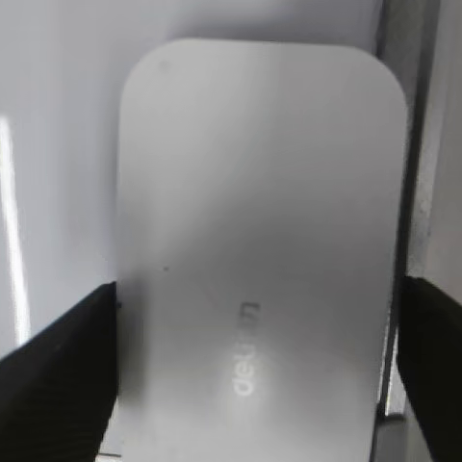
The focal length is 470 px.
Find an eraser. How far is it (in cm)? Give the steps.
Position in the image: (263, 192)
Edges: (123, 250), (394, 250)
Span in pixels = 394 − 123 = 271 px
Physical span ≈ 6.1 cm
Depth = focal length × physical span / span in pixels = 470 × 6.1 / 271 = 10.6 cm
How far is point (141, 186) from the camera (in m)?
0.105
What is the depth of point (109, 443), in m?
0.153
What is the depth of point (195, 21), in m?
0.122
